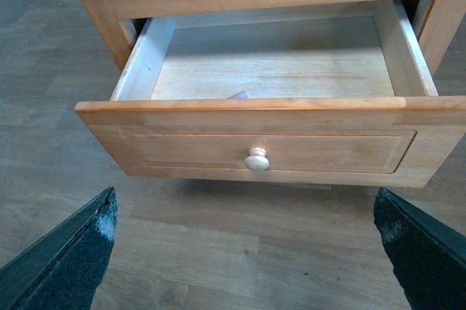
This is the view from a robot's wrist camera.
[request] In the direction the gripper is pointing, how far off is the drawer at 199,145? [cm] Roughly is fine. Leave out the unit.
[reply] 21
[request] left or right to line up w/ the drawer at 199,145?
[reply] left
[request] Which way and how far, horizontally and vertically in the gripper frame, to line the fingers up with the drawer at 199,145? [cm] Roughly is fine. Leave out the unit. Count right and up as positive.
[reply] (-2, -12)
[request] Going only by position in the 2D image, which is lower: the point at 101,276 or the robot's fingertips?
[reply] the point at 101,276
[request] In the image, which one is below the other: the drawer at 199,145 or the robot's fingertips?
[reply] the robot's fingertips
